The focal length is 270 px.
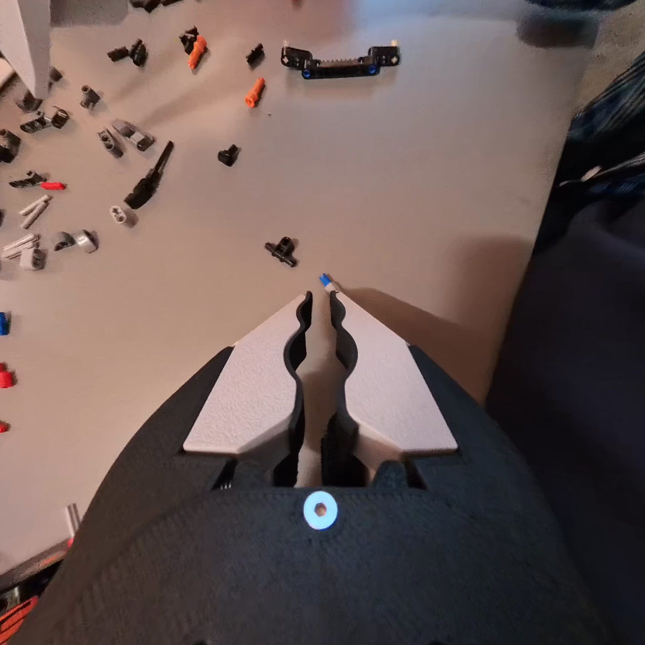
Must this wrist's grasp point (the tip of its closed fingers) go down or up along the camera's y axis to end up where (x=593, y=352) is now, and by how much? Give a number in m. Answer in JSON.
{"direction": "down", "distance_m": 0.030}

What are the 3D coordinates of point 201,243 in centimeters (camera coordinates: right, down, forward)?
(-8.3, -5.4, 18.6)

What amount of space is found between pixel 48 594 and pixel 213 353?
5.20 inches

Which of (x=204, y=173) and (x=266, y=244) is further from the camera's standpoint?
(x=204, y=173)

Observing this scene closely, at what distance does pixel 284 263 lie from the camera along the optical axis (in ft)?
0.59

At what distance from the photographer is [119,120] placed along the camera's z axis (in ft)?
0.66

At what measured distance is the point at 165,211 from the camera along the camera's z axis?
0.19m

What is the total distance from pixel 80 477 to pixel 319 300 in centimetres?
17.9

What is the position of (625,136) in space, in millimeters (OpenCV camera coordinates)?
(174, -107, 155)

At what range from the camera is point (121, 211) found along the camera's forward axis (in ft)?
0.61

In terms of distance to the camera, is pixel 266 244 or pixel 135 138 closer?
pixel 266 244

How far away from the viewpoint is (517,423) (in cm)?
14.3

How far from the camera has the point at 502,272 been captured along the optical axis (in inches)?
6.58

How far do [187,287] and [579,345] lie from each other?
224 mm

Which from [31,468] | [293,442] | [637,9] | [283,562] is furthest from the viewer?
[637,9]

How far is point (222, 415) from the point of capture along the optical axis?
2.79 inches

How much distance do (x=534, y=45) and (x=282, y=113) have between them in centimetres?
18.8

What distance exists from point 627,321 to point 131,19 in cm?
40.9

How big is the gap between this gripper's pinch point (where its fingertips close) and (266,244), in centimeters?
5.6

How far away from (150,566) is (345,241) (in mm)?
170

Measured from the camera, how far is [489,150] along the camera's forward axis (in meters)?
0.18

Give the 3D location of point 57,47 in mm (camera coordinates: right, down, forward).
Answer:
(-225, -233, 230)

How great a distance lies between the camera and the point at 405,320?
166 mm

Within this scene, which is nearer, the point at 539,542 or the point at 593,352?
the point at 539,542

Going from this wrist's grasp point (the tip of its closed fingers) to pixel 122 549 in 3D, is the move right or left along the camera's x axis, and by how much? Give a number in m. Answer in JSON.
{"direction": "left", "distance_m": 0.033}

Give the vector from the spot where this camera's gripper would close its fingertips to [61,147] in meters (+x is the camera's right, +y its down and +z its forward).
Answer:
(-0.202, -0.120, 0.058)

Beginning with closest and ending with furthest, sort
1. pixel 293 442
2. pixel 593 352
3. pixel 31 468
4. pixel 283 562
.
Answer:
pixel 283 562 → pixel 293 442 → pixel 593 352 → pixel 31 468
